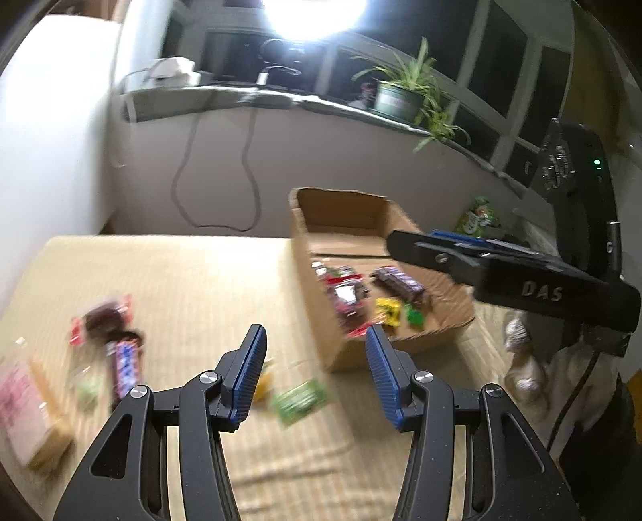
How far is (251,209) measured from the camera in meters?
0.633

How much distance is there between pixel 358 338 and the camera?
17.4 cm

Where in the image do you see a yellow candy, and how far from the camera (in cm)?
(387, 311), 26.4 cm

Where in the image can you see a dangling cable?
[252, 178]

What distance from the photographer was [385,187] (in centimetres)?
68.5

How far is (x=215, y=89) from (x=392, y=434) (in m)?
0.657

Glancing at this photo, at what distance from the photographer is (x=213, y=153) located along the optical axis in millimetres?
498

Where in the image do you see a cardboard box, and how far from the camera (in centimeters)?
[317, 241], 35.8 centimeters

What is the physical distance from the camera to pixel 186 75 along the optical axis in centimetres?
37.4

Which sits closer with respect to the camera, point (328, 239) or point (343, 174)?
point (328, 239)

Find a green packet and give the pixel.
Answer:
[301,401]

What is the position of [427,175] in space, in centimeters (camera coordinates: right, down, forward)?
(35.0, -28.7, 68.9)

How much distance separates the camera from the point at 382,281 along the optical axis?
318 millimetres

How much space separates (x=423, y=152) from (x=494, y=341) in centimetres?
57.1

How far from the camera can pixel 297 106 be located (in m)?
0.480

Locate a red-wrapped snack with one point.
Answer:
[100, 319]

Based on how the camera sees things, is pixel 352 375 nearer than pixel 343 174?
Yes

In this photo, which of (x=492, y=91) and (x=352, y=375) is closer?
(x=352, y=375)

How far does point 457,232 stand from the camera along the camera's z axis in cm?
87.5

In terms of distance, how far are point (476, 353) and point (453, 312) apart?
76 mm

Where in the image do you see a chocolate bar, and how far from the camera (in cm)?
(399, 281), 29.7 cm

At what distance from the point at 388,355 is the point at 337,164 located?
601 mm

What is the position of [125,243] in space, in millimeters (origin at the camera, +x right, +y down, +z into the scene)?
(-261, -31, 263)
